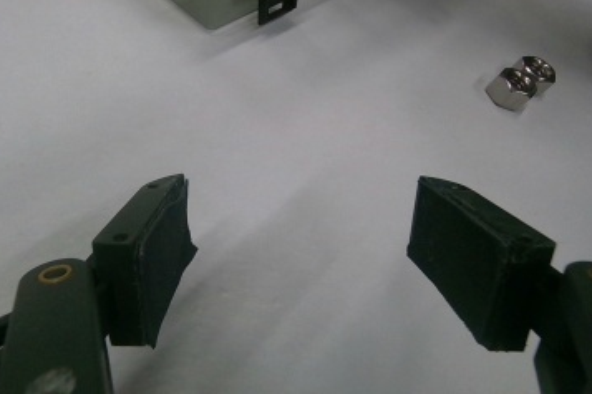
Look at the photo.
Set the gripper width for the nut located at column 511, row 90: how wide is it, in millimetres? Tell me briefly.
24mm wide.
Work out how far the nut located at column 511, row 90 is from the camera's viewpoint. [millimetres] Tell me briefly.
Somewhere near 193mm.
